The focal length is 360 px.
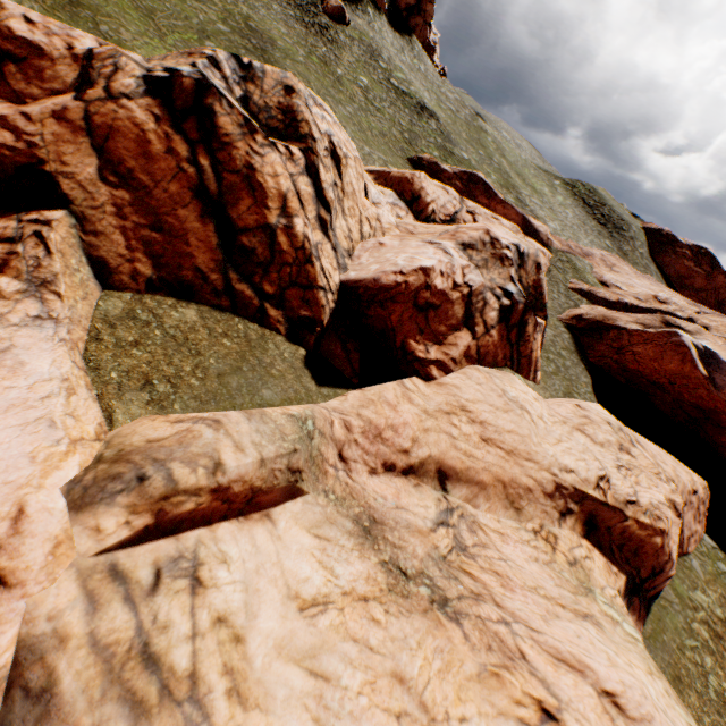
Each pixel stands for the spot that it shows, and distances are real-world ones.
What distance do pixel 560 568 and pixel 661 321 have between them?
1025 inches

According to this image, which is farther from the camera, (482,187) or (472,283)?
(482,187)

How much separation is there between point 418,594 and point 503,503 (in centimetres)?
625

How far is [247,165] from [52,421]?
37.8ft

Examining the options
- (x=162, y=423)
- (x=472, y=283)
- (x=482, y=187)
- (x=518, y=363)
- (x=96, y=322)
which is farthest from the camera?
(x=482, y=187)

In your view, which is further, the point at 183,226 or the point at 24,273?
the point at 183,226

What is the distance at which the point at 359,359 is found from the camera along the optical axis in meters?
17.2

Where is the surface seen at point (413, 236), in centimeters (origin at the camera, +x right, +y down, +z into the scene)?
(318, -796, 2284)

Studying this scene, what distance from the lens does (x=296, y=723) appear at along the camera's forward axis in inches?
272

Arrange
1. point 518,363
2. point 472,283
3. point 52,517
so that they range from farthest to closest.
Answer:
point 518,363 > point 472,283 > point 52,517

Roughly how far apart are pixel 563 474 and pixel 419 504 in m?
7.16

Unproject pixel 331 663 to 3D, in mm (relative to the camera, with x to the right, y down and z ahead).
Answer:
(-678, 6522, 7891)

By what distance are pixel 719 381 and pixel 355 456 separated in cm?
2829

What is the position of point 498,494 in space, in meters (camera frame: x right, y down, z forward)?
(5.38, 5.20, 14.41)

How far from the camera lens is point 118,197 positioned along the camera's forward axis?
43.1ft

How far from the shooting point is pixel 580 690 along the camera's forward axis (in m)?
7.87

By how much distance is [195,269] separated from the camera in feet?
47.1

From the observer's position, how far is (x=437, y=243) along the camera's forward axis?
20469 millimetres

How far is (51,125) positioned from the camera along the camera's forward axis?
40.1 feet

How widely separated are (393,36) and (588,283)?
149 ft

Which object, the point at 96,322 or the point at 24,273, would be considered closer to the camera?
the point at 24,273

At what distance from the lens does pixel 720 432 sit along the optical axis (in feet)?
89.3

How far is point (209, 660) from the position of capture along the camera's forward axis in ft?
23.6
